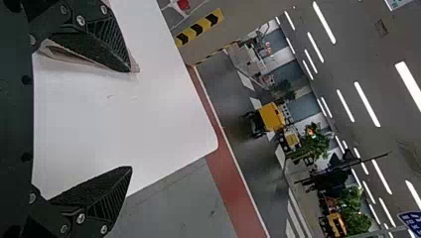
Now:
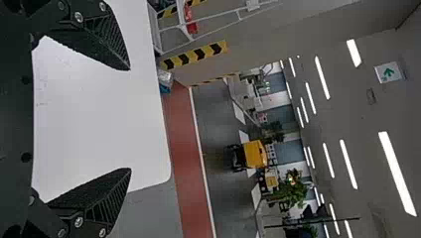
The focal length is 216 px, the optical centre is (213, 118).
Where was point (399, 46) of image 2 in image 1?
out of view
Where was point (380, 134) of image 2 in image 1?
[397, 66]
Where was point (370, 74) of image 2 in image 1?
[378, 4]
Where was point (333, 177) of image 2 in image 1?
[353, 121]
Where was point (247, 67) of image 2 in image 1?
[246, 32]
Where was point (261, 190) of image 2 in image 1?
[284, 150]
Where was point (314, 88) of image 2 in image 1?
[317, 36]
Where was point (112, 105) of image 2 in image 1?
[158, 89]
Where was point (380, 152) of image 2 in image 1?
[400, 84]
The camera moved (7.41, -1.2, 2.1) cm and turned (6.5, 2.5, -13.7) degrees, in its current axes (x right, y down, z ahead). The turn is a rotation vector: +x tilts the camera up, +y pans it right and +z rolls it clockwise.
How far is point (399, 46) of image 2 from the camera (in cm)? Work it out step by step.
In image 1: out of view, so can't triangulate
Estimated depth: about 254.6 cm
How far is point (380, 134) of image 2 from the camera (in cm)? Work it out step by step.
In image 1: (397, 66)
Lens distortion: small
Corrected for the turn = (397, 66) rotated by (-6.5, -2.5, 13.7) degrees = (384, 134)
Shift in x = 384 - 380 = 4 px, too small to triangulate
Estimated depth: about 341.5 cm
